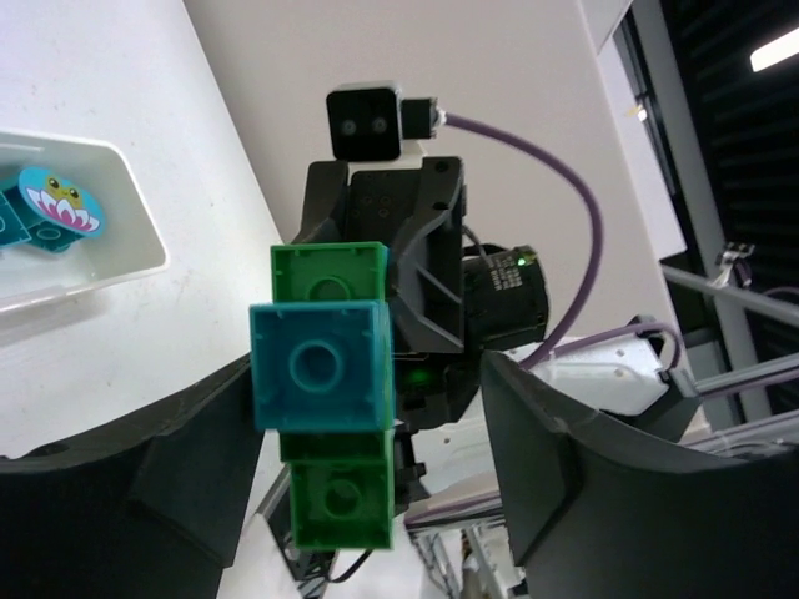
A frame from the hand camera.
If a horizontal line swept up the image from its bottom edge, which would it touch first, the blue brick near (322, 368) or the green brick near (308, 271)?

the blue brick

Should the camera swing left or right to bring the white tray near (129, 252) toward the centre of the view?

left

